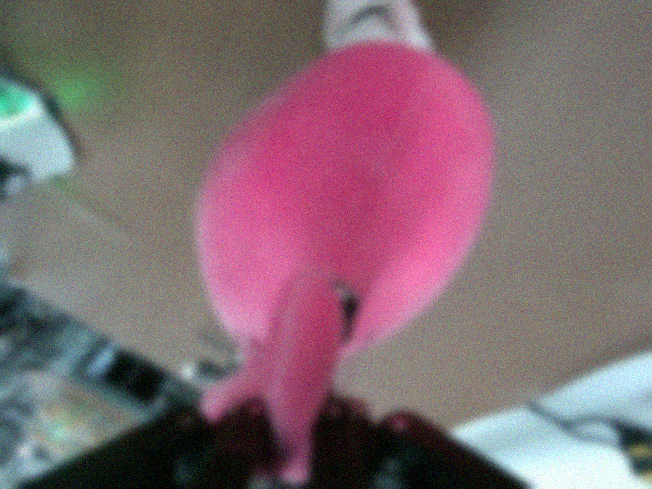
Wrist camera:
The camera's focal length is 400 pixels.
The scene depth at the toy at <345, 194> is 5.6 inches.
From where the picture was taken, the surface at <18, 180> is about 24.3 inches away.
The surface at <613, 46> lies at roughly 14.4 inches from the camera.
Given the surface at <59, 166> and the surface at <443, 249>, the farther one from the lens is the surface at <59, 166>.
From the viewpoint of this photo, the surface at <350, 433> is 4.3 inches away.
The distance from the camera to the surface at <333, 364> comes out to 4.7 inches.
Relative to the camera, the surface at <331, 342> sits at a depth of 4.7 inches.
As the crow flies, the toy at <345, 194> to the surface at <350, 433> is 3.1 inches.
